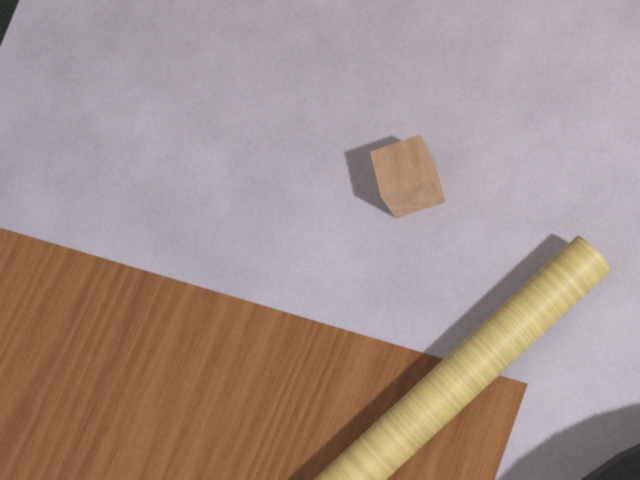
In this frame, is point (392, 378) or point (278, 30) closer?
point (392, 378)

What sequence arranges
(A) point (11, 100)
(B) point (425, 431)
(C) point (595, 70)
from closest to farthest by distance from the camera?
(B) point (425, 431), (C) point (595, 70), (A) point (11, 100)

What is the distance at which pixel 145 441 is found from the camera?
26.74 inches

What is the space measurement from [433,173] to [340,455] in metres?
0.16

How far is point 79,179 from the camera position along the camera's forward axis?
0.77 m

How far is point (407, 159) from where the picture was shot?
660 millimetres

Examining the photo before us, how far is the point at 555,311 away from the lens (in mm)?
607

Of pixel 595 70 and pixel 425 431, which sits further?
pixel 595 70

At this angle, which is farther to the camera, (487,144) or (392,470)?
(487,144)

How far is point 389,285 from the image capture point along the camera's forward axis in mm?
666

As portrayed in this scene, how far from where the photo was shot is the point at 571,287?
0.60 metres

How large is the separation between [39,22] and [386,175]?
0.32 meters

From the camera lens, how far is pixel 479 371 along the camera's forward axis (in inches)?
23.79

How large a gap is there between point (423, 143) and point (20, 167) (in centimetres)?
28.5

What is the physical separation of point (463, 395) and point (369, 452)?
0.06 metres

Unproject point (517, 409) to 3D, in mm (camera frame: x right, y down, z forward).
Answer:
(101, 86, 613)

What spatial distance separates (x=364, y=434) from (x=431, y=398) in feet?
0.13

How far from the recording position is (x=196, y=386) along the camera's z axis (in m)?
0.68

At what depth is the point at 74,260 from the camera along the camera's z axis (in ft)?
2.45

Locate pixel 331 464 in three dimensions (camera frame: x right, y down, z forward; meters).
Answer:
(0.006, 0.115, 0.614)

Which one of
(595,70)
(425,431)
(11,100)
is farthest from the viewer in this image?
(11,100)

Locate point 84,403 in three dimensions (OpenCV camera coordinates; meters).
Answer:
(-0.138, 0.096, 0.703)

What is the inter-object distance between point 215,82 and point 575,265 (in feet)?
0.91
